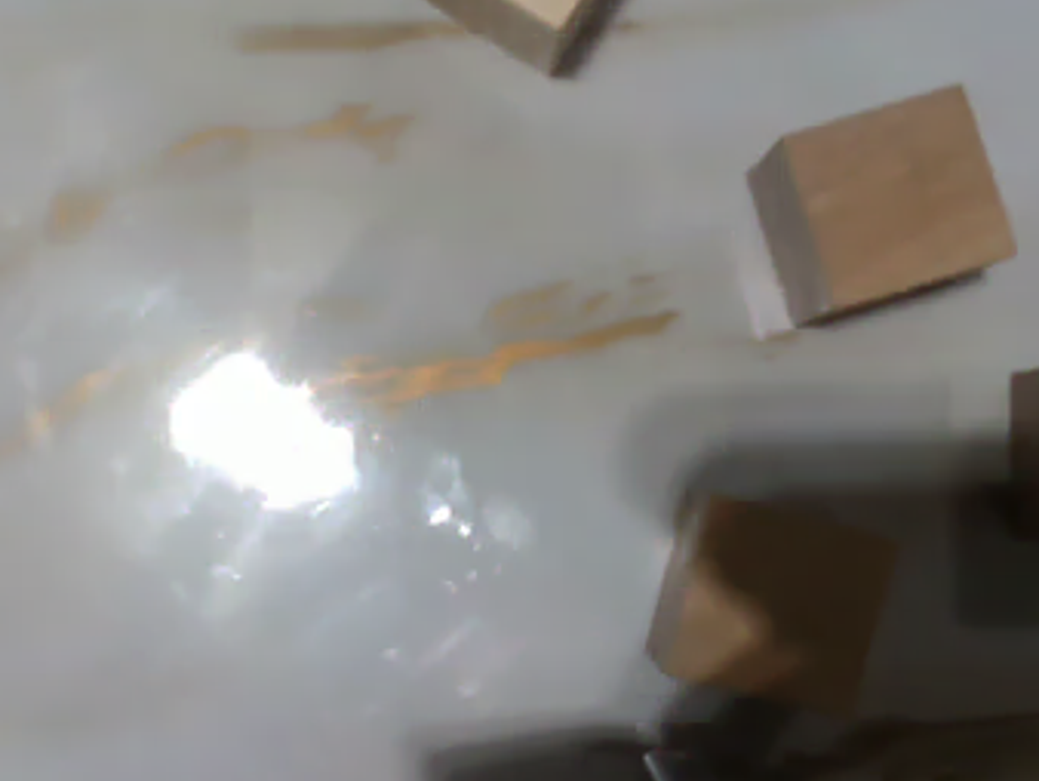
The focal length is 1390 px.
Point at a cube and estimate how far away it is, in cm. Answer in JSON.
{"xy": [779, 576], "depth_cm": 22.1}
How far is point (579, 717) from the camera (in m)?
0.250
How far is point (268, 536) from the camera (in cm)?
25.1
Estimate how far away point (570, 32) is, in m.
0.237
